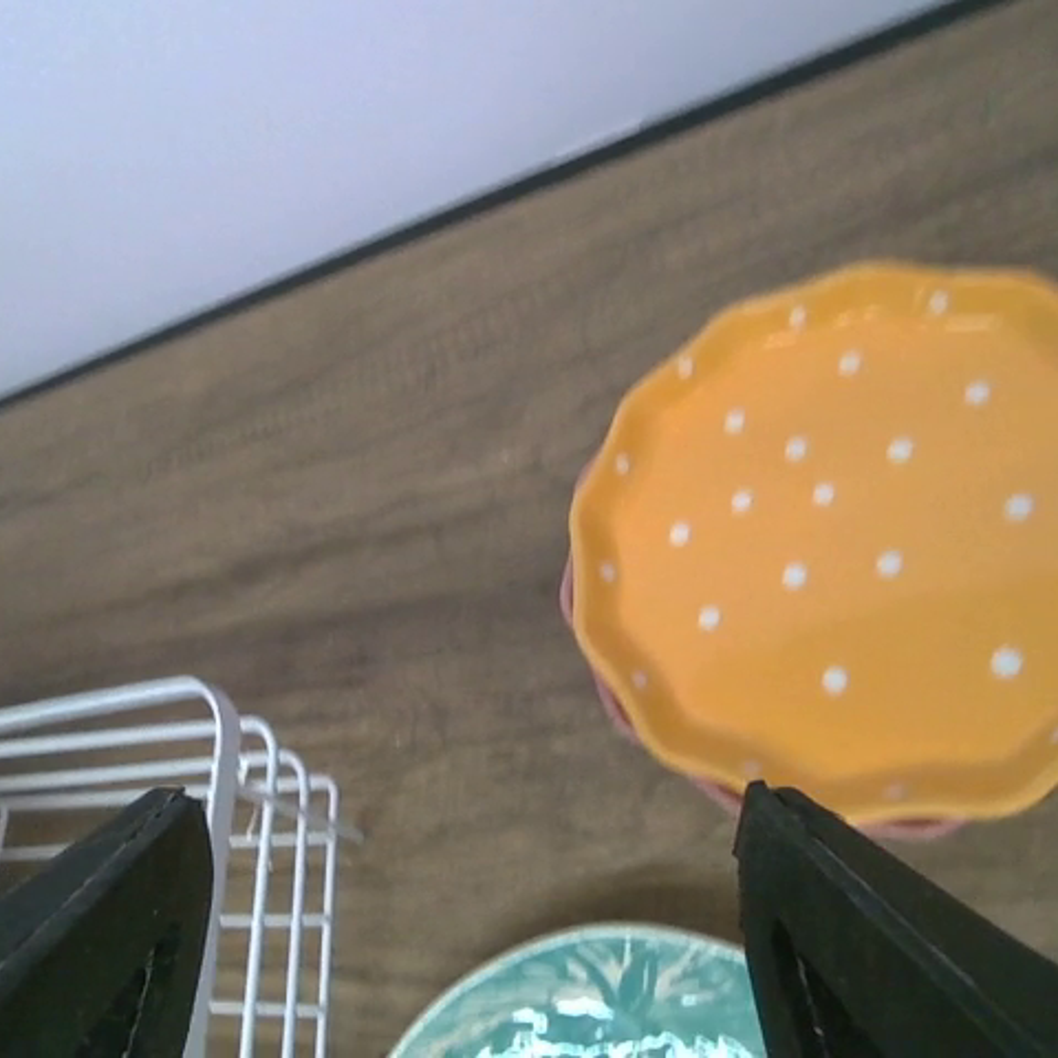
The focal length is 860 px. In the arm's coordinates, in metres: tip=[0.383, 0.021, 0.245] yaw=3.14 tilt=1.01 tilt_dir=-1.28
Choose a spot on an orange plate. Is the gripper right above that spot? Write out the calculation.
Orange plate: pixel (871, 519)
Where the gripper would land: (768, 947)
Error right in the image ~ 0.058 m
Error up in the image ~ 0.126 m
Image right, in the arm's axes = (cos(yaw), sin(yaw)) = (cos(3.14), sin(3.14)) = (-1.000, 0.002)
Image up, in the arm's axes = (-sin(yaw), cos(yaw)) = (-0.002, -1.000)
Move = error right * image right + error up * image up = 0.058 * (-1.000, 0.002) + 0.126 * (-0.002, -1.000) = (-0.058, -0.126) m
Target = tip + move = (0.383, 0.021) + (-0.058, -0.126) = (0.325, -0.105) m
Distance to move = sqrt((-0.058)**2 + (-0.126)**2) = 0.139 m
Lined up (within 0.02 m)? 0.139 >= 0.02, so no
